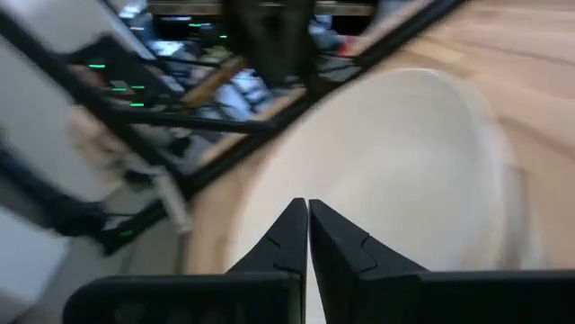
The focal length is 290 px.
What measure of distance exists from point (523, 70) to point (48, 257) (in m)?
4.23

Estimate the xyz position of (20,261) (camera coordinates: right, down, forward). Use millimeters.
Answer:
(-2758, 1041, 3020)

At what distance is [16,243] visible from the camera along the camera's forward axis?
3.04 meters

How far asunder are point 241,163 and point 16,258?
3712mm

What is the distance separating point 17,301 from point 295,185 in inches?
159.00

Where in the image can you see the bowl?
(405, 162)

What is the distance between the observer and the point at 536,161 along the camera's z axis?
27.5 cm

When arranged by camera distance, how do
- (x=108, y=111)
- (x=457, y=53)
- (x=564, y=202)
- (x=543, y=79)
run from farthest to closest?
(x=108, y=111) > (x=457, y=53) > (x=543, y=79) > (x=564, y=202)

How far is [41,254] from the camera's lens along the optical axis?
10.371ft

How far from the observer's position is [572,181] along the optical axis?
0.25 m

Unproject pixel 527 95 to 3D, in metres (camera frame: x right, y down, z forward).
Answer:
(0.278, -0.075, 0.332)

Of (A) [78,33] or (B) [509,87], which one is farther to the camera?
(A) [78,33]

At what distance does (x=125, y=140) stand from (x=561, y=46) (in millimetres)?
695

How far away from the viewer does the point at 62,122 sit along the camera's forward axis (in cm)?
342.0

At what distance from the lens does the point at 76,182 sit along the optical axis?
3796 mm

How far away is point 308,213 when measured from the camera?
0.314 ft

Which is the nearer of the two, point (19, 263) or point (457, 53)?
point (457, 53)

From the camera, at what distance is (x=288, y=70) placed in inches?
8.16
